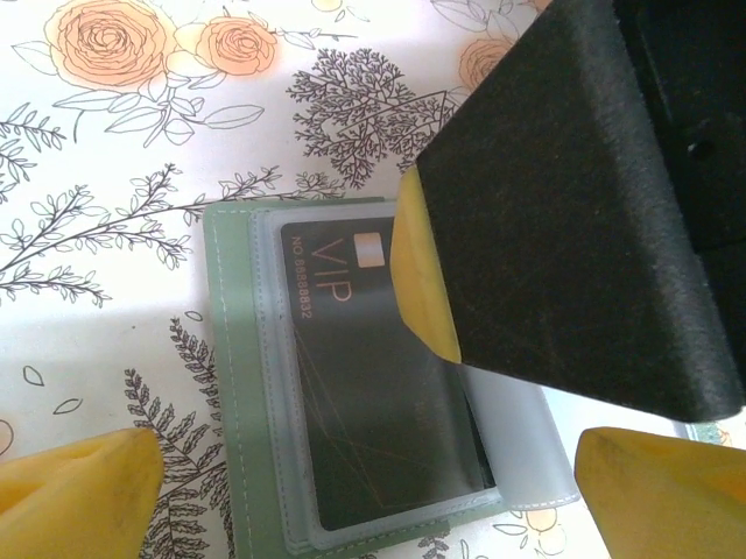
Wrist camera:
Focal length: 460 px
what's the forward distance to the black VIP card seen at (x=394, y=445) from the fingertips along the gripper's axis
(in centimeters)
about 2.4 centimeters
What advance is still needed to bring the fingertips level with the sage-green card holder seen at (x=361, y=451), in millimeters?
about 22 millimeters
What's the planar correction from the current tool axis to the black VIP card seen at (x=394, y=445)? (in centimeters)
right 0.3 centimeters, down 2.5 centimeters
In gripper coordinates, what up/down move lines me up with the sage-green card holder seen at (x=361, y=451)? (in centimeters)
down 2.4 centimeters
